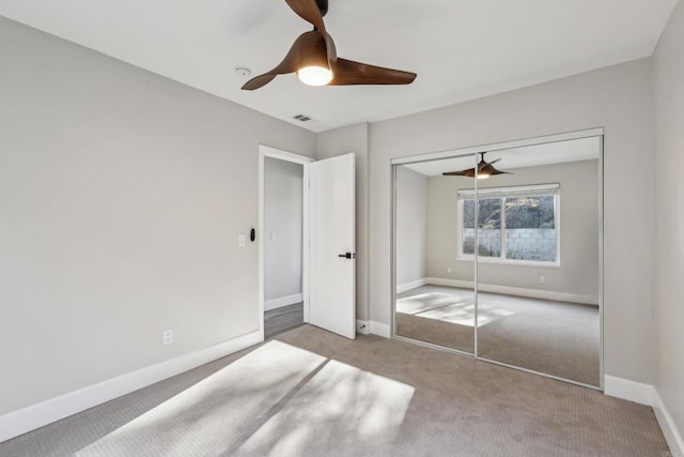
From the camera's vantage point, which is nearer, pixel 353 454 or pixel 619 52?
pixel 353 454

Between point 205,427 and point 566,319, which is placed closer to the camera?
point 205,427

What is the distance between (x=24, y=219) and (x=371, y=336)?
3.23 meters

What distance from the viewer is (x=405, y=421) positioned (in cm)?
209

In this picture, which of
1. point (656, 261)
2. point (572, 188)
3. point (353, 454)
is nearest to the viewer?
point (353, 454)

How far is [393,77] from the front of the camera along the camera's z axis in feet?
6.43

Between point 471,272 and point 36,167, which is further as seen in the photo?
point 471,272

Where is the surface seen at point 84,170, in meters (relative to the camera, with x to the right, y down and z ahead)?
(-1.86, -0.42, 2.25)

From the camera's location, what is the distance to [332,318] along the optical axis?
3.85 m

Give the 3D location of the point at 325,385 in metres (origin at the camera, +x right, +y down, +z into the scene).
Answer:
(-0.14, 1.29, 2.56)

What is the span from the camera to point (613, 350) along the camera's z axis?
2424mm

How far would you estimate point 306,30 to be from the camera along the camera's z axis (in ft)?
6.79

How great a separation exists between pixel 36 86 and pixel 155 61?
2.52 ft

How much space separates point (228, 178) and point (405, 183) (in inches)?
79.2

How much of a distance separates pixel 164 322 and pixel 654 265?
3.85 meters

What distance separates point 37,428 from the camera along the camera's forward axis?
2.00 metres

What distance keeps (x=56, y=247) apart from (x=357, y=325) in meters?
2.94

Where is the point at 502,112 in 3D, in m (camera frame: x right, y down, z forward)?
(1.52, -1.09, 2.95)

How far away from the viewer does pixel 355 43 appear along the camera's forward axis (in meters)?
2.21

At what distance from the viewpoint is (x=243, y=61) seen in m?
2.44

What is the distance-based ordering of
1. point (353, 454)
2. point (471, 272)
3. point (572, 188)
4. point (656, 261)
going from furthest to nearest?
point (471, 272) → point (572, 188) → point (656, 261) → point (353, 454)

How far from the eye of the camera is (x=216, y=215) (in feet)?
10.2

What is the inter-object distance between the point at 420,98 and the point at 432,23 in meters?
1.18
